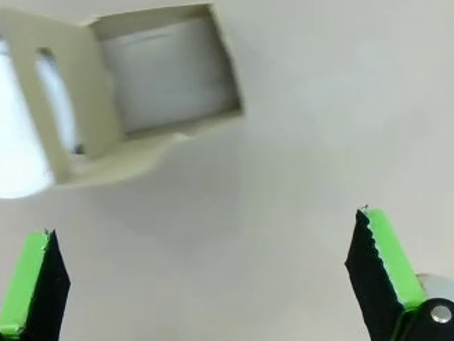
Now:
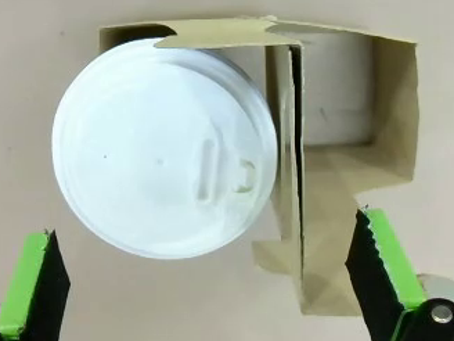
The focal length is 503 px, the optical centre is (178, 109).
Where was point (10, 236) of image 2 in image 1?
out of view
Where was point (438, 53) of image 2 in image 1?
[280, 14]
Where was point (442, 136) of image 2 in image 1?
[306, 85]
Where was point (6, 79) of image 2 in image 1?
out of view
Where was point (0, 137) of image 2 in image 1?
out of view
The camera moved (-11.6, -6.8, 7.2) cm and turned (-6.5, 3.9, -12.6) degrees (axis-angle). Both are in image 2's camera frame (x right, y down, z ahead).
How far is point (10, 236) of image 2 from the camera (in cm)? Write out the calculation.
Same point in image 1: out of view, so can't triangulate
Depth by eye ≈ 38.6 cm
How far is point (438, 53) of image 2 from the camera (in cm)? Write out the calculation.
Same point in image 1: (280, 14)
Lens distortion: too large to triangulate
Depth by eye ≈ 34.4 cm
